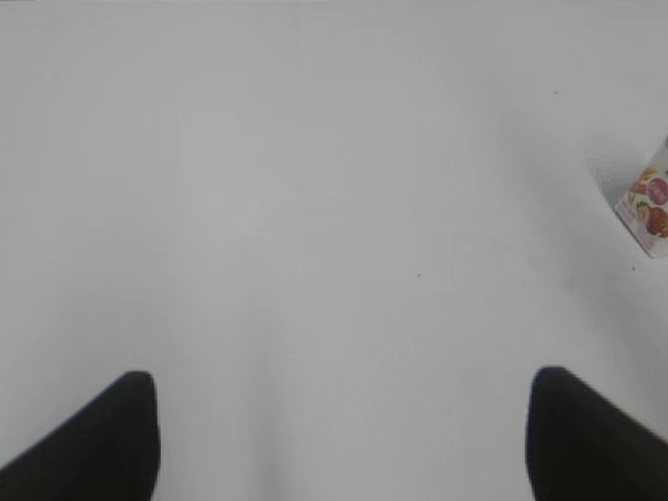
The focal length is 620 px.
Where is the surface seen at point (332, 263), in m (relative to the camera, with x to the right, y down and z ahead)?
(-0.001, 0.009, 0.439)

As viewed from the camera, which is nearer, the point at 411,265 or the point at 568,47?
the point at 411,265

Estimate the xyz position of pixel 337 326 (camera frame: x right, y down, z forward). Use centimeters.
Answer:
(0.2, 4.9, 40.6)

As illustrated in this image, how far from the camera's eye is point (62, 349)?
38.3 cm

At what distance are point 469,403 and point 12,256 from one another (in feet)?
1.035

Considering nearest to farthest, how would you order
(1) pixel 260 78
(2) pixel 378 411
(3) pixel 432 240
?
(2) pixel 378 411
(3) pixel 432 240
(1) pixel 260 78

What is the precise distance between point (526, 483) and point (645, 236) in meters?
0.219

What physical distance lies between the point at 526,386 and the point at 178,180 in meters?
0.291

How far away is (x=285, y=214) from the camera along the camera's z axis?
1.530 feet

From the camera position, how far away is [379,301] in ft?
1.383

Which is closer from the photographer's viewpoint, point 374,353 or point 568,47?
point 374,353

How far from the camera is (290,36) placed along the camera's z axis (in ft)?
2.051

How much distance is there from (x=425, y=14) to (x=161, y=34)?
27.8 centimetres

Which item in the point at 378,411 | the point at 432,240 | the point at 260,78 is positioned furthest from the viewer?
the point at 260,78

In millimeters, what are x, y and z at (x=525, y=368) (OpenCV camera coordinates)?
(120, 74, 396)

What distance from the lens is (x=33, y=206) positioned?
17.93 inches

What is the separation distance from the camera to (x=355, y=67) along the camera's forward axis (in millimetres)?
597

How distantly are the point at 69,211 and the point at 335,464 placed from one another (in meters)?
0.265

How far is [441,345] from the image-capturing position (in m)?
0.403

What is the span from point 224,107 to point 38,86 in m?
0.165

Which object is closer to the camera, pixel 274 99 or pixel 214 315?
pixel 214 315

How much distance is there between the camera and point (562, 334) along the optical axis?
41.5cm

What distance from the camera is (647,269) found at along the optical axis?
1.499 feet
